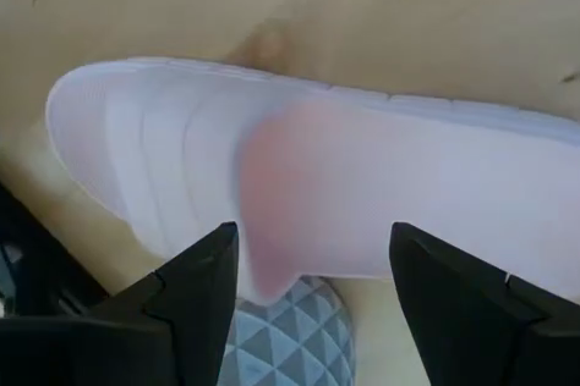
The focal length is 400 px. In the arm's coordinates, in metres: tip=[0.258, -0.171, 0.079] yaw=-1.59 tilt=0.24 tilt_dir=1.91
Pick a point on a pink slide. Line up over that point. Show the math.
Pink slide: pixel (553, 204)
Spot straight below the gripper: (326, 154)
Gap right in the picture: about 0.086 m
Gap up in the picture: about -0.010 m
Picture right, in the arm's axes = (cos(yaw), sin(yaw)) = (cos(-1.59), sin(-1.59)) = (-0.019, -1.000)
Picture up, in the arm's axes = (-sin(yaw), cos(yaw)) = (1.000, -0.019)
Move = gap right * picture right + gap up * picture up = 0.086 * (-0.019, -1.000) + (-0.010) * (1.000, -0.019) = (-0.012, -0.086) m
Goal = tip + move = (0.258, -0.171) + (-0.012, -0.086) = (0.246, -0.257) m
Length of the move = sqrt((-0.012)^2 + (-0.086)^2) = 0.087 m
Lined up before moving (within 0.02 m)? 0.087 >= 0.02, so no
